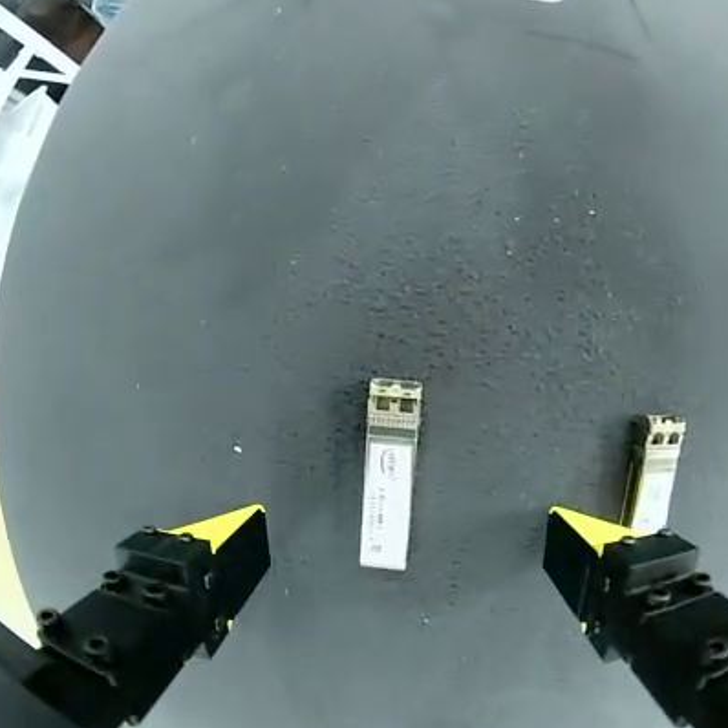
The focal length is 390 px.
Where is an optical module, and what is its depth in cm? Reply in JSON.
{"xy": [388, 476], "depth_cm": 10.5}
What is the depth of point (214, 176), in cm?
11.6
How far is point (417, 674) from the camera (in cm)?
11.1
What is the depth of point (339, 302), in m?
0.11
